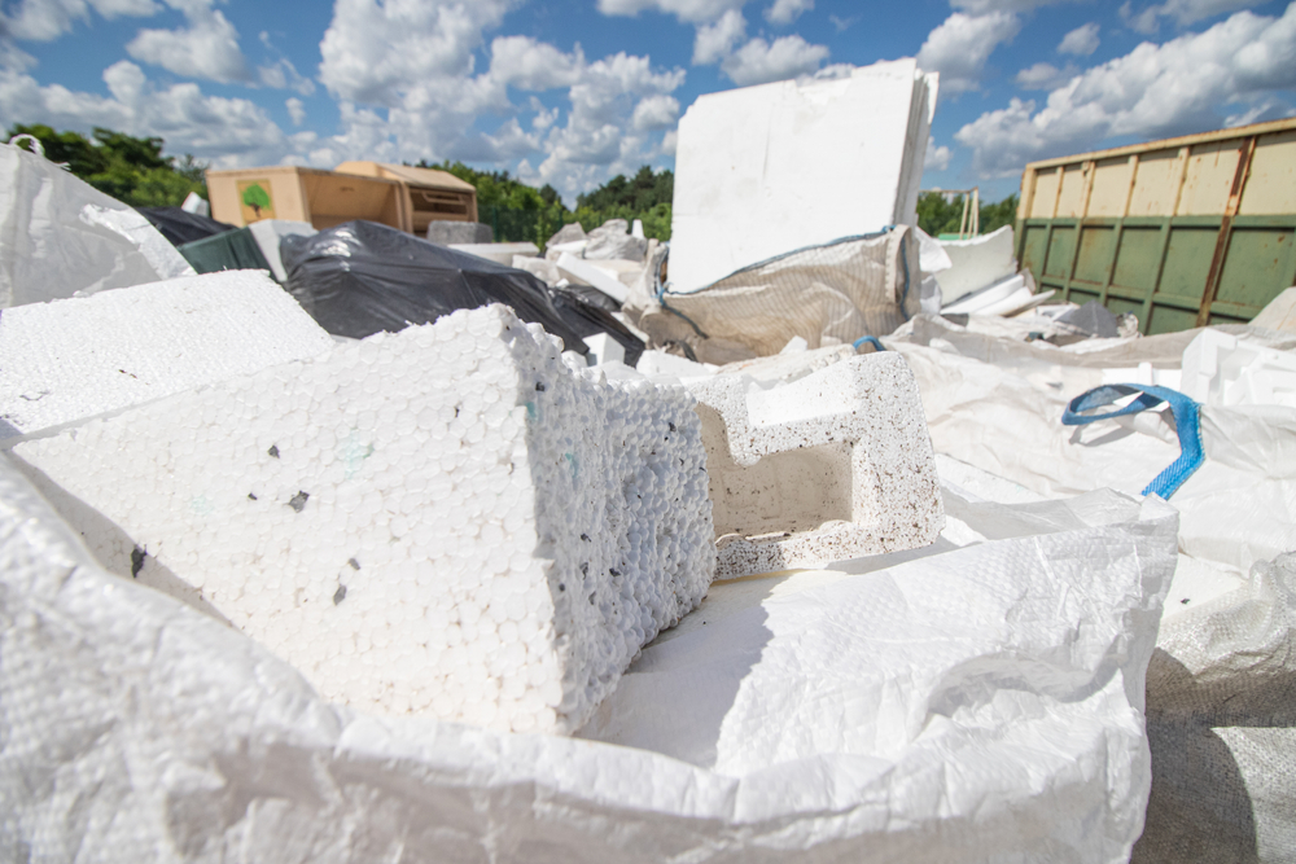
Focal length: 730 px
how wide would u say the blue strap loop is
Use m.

0.24

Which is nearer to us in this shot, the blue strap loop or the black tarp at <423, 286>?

blue strap loop

